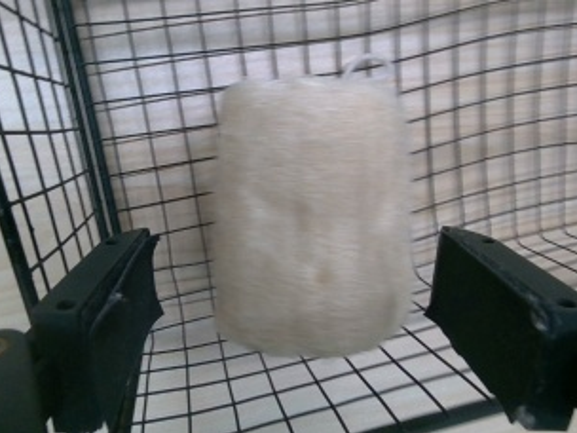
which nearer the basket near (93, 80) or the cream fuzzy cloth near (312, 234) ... The cream fuzzy cloth
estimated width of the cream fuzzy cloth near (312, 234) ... 5 cm
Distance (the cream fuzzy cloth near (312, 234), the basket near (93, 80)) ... 10 cm
